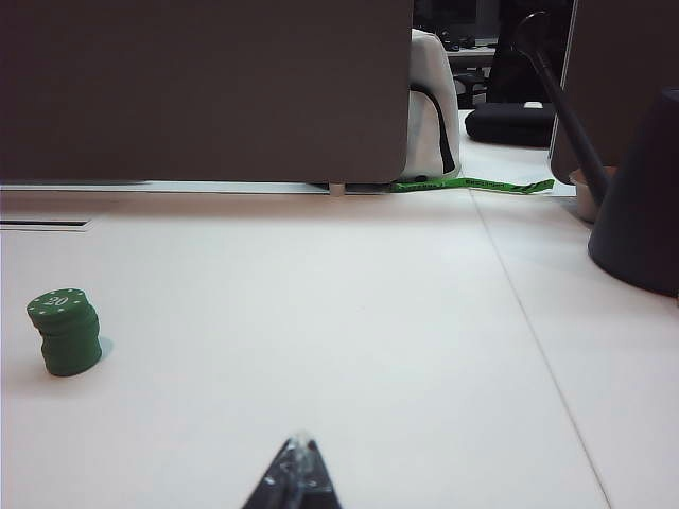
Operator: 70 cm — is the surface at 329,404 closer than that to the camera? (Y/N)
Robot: Y
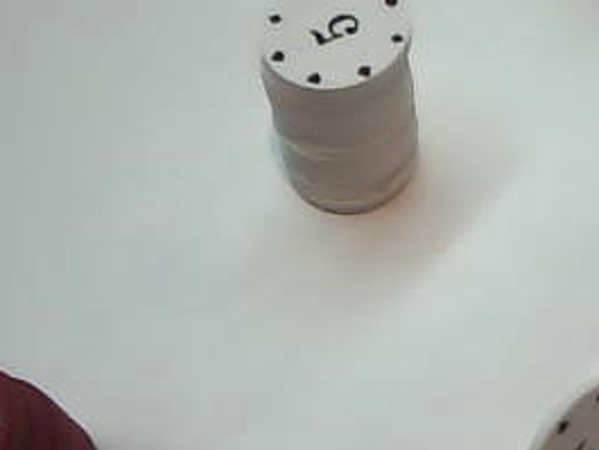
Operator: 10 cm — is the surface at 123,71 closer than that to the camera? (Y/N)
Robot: N
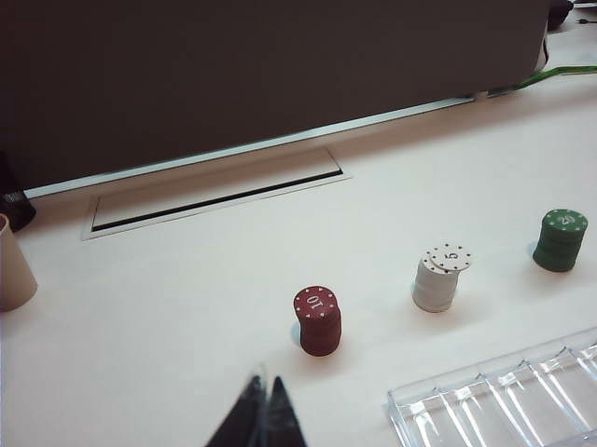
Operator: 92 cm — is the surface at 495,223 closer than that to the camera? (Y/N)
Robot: Y
